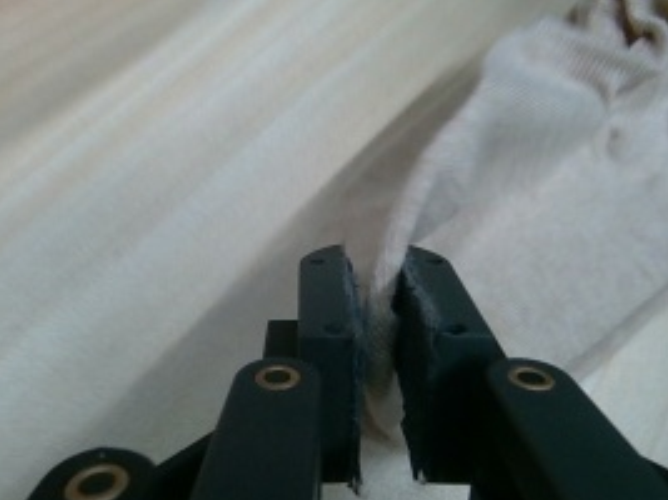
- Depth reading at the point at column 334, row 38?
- Roughly 170 millimetres.
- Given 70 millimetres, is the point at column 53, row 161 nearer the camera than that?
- No.
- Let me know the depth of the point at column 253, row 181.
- Roughly 142 millimetres.
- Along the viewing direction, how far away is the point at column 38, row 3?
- It's roughly 148 millimetres from the lens.
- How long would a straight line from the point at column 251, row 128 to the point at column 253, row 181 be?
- ~17 millimetres
